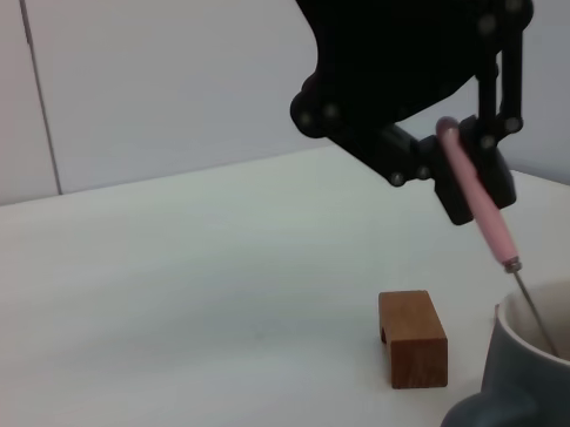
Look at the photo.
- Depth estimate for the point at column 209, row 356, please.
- It's 0.420 m away.
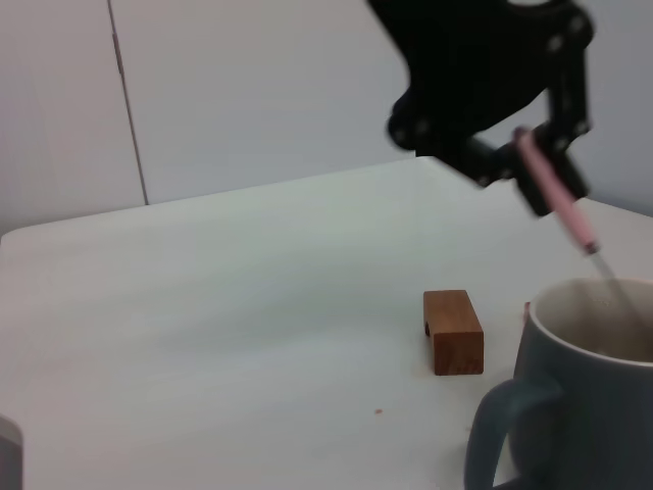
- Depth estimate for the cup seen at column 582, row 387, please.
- It's 0.228 m away.
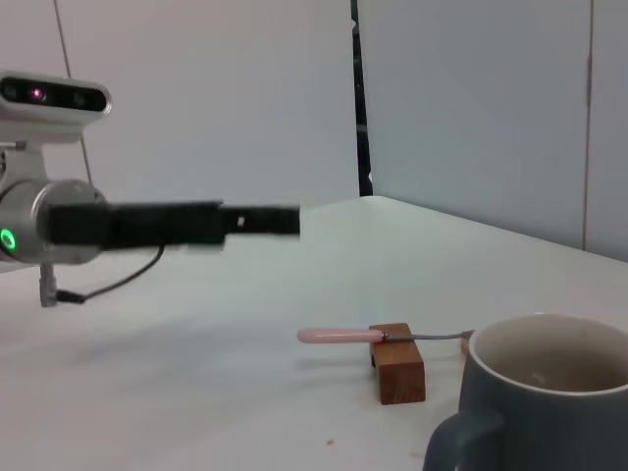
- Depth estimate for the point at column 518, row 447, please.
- It's 0.245 m away.
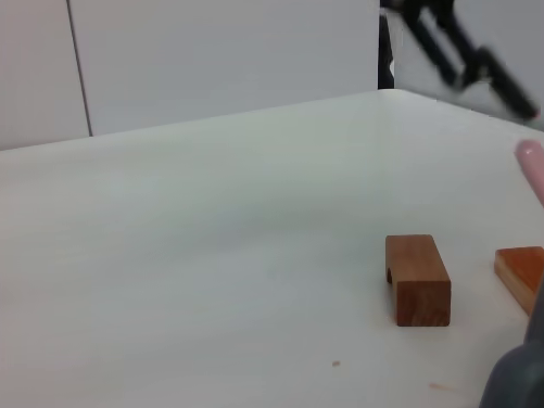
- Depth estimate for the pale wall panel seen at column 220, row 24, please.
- It's 0.781 m away.
